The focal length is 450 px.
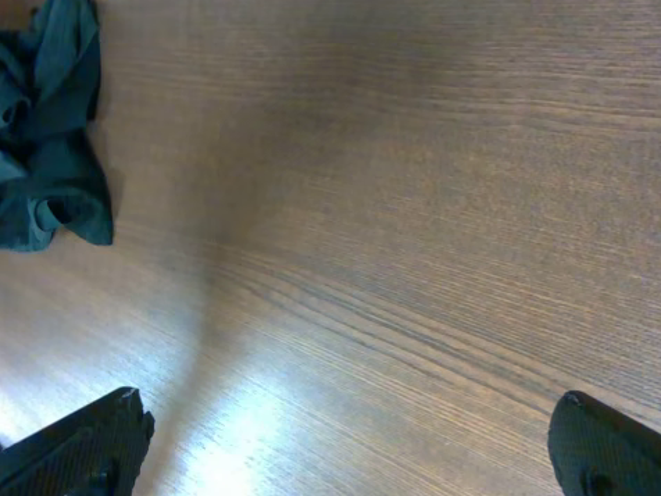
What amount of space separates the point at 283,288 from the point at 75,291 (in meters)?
0.311

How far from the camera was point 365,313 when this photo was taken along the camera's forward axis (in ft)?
1.081

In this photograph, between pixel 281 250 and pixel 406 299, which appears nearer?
pixel 406 299

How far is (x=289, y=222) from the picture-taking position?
374 mm

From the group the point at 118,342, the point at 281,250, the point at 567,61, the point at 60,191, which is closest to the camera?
the point at 567,61

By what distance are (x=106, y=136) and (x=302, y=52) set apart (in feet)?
0.918

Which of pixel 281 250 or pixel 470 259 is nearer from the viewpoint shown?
pixel 470 259

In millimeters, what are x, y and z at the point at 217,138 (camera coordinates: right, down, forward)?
(-106, -103, 427)

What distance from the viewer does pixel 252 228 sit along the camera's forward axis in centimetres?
39.6

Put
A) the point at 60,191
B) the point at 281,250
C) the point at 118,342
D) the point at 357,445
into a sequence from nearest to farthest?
the point at 357,445 → the point at 281,250 → the point at 118,342 → the point at 60,191

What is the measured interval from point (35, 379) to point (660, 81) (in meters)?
0.696

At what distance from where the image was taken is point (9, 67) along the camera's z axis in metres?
0.542

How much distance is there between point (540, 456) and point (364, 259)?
0.169 m

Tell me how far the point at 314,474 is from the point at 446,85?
30.2 cm

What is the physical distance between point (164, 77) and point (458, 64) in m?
0.318

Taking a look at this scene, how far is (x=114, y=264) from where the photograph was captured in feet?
1.644

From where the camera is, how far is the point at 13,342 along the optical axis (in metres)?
0.614

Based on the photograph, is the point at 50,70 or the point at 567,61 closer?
the point at 567,61

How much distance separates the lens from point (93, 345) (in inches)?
20.20

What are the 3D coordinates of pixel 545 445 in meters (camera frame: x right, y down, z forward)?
(0.126, 0.116, 0.259)

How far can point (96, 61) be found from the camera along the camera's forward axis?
54.4cm

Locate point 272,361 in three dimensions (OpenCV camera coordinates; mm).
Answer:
(-47, 94, 373)

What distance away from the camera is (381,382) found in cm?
31.9
